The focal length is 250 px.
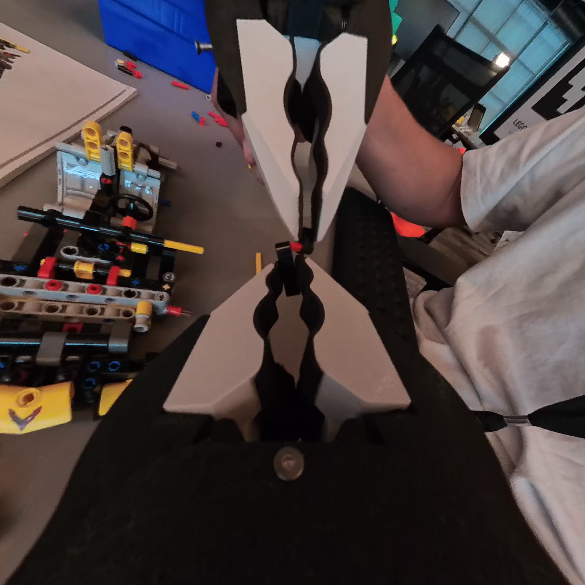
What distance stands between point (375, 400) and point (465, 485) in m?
0.02

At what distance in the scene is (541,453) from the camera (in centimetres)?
18.9

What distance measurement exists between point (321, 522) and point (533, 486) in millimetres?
248

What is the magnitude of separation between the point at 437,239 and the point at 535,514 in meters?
2.70

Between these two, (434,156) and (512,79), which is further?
(512,79)

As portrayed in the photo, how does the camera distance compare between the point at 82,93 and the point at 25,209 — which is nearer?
the point at 25,209

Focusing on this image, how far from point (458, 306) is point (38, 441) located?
13.89 inches

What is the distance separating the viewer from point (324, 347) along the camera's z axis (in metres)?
0.08

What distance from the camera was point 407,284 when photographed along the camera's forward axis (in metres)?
0.48

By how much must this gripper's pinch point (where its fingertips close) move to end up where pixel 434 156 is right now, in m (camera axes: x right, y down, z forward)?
(0.181, -0.160, 0.161)

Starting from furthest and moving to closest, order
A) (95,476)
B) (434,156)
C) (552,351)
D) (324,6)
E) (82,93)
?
(434,156) > (82,93) > (552,351) > (324,6) > (95,476)

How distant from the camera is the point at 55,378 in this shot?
0.355 feet

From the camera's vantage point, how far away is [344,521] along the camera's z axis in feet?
0.14

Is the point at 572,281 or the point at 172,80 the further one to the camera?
the point at 172,80

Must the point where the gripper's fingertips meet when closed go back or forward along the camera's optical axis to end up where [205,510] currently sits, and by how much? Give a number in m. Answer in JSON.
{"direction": "back", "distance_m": 0.109}

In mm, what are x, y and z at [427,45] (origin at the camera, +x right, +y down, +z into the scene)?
(585, -1072, 1067)

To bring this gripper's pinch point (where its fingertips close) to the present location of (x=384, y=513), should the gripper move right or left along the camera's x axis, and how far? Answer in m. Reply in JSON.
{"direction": "right", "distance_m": 0.016}

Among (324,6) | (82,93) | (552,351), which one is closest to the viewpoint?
(324,6)

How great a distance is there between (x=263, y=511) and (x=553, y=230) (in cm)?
33.9

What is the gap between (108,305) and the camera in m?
0.14

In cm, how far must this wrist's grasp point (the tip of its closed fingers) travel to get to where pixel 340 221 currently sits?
20.9

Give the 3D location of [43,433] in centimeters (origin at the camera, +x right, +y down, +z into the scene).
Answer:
(-11.4, 6.5, 11.3)

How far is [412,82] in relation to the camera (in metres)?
1.09

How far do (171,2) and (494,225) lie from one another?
1.660 feet

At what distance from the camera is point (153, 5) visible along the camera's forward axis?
1.010ft

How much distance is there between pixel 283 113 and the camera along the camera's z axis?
11.9 centimetres

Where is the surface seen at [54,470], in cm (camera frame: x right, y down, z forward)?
(-10.5, 7.8, 10.8)
